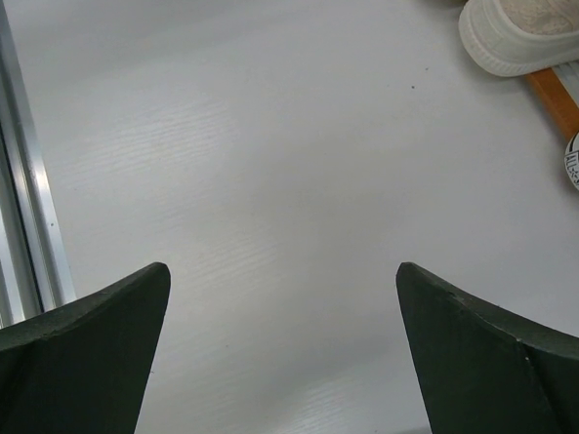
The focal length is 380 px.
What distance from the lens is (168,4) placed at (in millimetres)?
367

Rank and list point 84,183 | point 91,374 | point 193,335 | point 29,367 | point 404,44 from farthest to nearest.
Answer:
point 404,44
point 84,183
point 193,335
point 91,374
point 29,367

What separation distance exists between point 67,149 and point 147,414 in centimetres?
23.1

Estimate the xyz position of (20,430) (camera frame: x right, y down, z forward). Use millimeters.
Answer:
(-48, 39, 68)

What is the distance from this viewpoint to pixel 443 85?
35.1cm

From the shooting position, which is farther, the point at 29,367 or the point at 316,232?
the point at 316,232

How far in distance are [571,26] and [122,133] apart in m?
0.367

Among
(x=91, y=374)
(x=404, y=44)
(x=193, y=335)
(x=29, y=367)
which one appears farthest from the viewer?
(x=404, y=44)

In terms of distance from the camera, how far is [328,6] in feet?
1.210

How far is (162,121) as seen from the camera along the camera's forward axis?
340 millimetres

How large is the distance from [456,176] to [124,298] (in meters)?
0.301

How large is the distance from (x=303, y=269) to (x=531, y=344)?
24.1 centimetres

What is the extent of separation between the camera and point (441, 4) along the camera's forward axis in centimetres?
37.0

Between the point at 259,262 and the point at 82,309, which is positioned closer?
the point at 82,309

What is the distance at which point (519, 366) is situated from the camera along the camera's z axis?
7.1cm

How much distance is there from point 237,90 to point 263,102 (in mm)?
26

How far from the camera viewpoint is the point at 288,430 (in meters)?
0.285

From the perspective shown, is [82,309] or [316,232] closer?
[82,309]

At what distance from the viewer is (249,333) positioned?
30.1 cm

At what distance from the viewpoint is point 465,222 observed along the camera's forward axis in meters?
0.323

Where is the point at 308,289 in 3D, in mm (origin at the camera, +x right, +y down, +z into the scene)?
(15, 59, 309)

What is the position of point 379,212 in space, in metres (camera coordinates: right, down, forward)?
(0.076, -0.004, 0.324)

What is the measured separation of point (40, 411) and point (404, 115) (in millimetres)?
337
